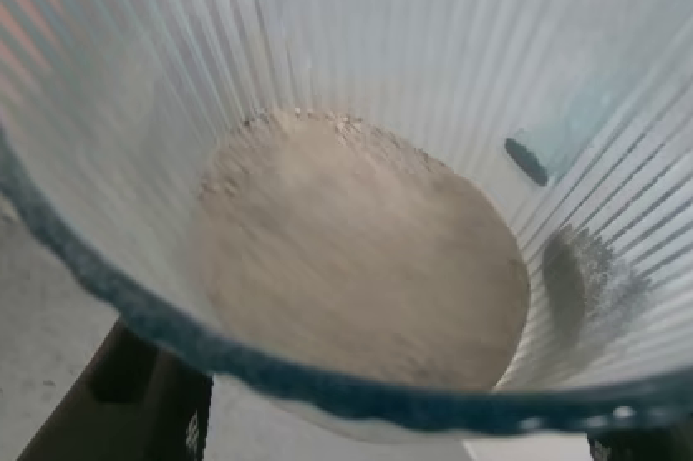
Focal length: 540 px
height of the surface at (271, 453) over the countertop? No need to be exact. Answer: 0.00 m
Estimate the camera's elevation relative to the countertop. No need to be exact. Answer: 0.25 m
